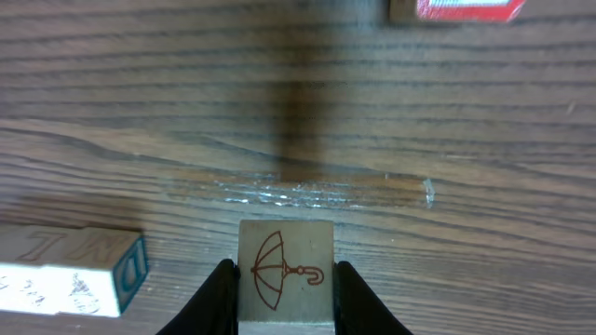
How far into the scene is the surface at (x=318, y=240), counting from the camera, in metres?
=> The surface at (x=318, y=240) sits about 0.092 metres away.
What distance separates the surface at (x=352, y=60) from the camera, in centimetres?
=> That's 12.0 centimetres.
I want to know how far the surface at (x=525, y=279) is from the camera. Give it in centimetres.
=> Roughly 16.1 centimetres.
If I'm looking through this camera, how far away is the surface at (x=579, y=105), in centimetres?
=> It's about 12.3 centimetres away.
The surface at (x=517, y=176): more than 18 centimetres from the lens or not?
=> No.
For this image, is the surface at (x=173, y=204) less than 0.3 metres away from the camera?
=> Yes.
